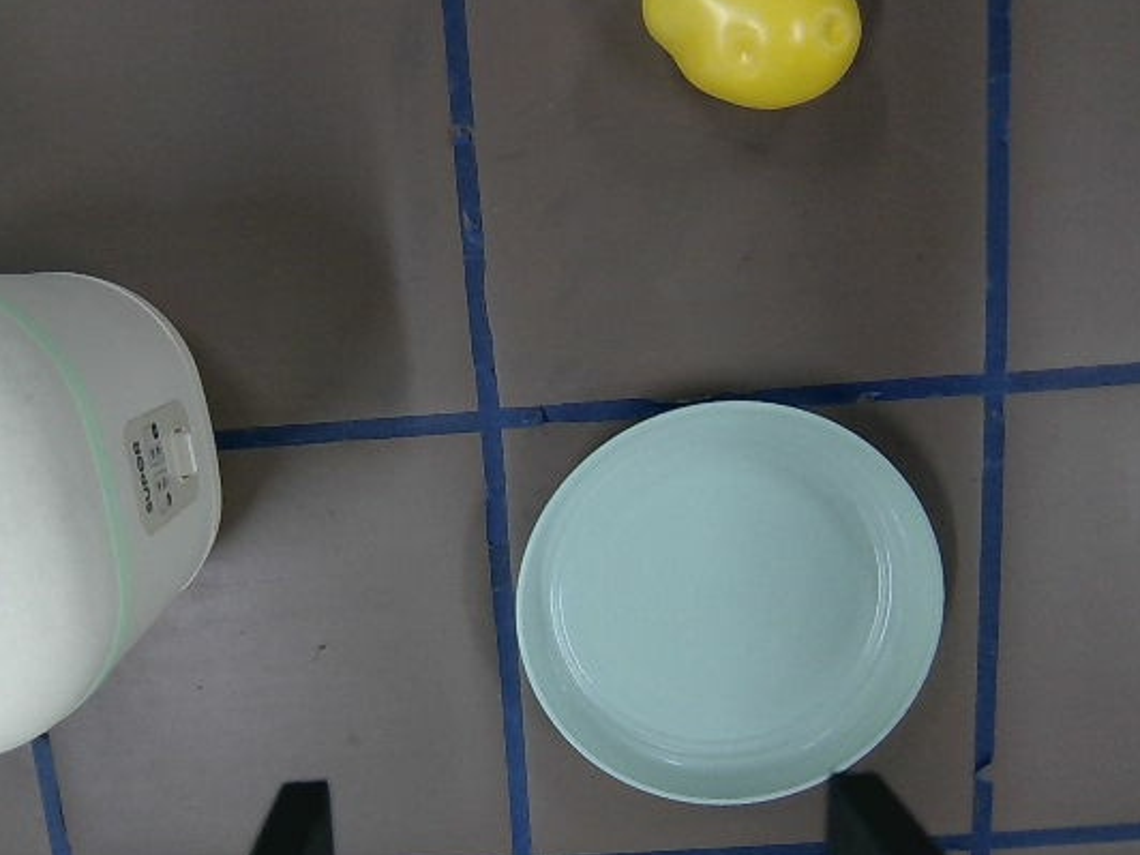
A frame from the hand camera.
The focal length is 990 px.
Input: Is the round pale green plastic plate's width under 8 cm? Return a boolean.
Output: False
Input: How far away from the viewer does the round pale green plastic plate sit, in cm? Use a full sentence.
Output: The camera's distance to the round pale green plastic plate comes out to 48.4 cm.
